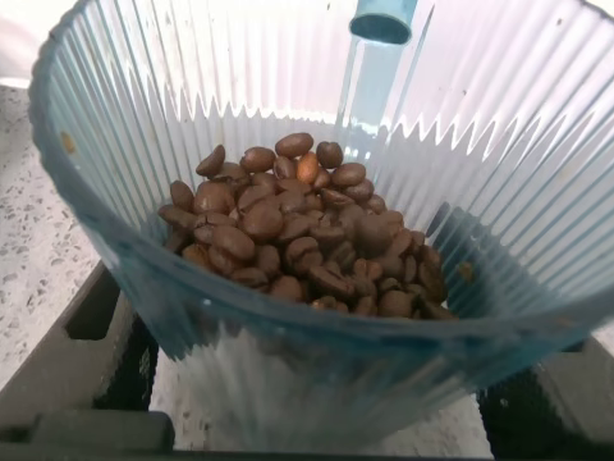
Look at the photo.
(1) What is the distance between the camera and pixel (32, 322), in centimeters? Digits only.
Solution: 14.9
